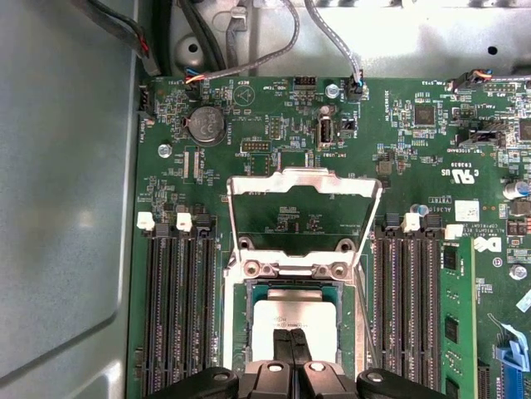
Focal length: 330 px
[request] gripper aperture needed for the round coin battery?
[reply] 2.2 centimetres
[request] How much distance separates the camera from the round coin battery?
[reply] 18.2 centimetres
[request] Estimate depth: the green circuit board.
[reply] 18.6 centimetres
